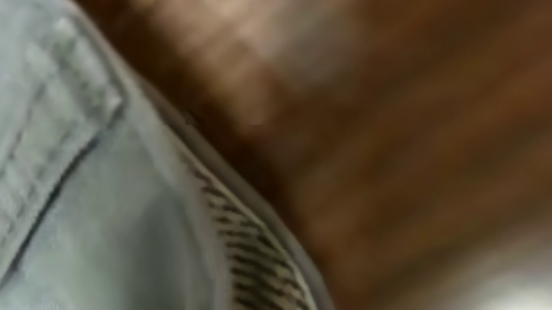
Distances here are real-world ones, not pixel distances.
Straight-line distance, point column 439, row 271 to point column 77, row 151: 5 cm.
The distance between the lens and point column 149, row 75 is 8 cm.
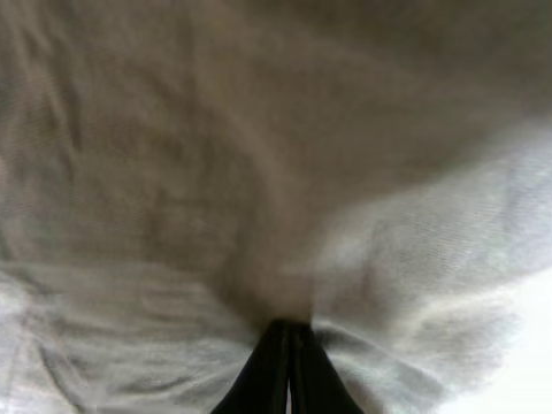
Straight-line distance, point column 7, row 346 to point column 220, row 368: 6 cm.
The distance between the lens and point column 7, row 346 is 10 cm.
